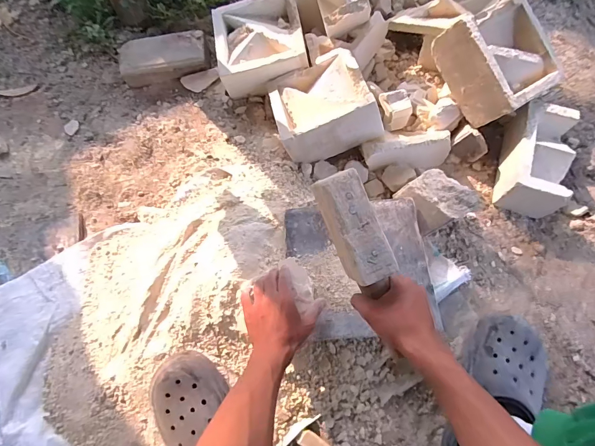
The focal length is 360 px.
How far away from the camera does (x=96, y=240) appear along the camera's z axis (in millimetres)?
755

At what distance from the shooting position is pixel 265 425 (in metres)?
0.347

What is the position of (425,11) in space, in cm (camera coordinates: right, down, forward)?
(29.8, -49.1, 84.3)

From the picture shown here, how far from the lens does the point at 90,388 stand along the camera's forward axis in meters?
0.619

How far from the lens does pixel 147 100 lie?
0.893 metres

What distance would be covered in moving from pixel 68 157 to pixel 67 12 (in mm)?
499

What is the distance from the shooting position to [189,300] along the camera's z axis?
62.4 cm

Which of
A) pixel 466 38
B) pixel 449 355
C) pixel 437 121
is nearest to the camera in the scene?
pixel 449 355

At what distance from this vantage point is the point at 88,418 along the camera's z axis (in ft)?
1.971

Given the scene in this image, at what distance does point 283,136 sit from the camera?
732mm

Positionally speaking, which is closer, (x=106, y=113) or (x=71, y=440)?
(x=71, y=440)

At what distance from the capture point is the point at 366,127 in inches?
28.60

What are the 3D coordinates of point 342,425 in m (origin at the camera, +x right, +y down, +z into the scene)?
(0.076, 0.337, 0.606)

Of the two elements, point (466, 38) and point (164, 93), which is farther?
point (164, 93)

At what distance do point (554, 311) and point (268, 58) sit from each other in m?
0.749

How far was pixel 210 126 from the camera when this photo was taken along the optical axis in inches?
33.39

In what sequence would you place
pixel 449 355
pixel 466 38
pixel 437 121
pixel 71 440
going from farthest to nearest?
pixel 437 121 > pixel 466 38 > pixel 71 440 > pixel 449 355

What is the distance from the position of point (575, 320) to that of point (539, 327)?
0.068m

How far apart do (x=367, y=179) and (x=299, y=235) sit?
202 millimetres

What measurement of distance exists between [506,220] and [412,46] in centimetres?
50.0

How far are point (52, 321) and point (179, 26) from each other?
0.768 m

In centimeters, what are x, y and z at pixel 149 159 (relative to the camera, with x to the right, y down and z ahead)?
(-34.0, -14.5, 83.2)

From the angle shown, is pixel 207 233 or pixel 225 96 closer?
pixel 207 233
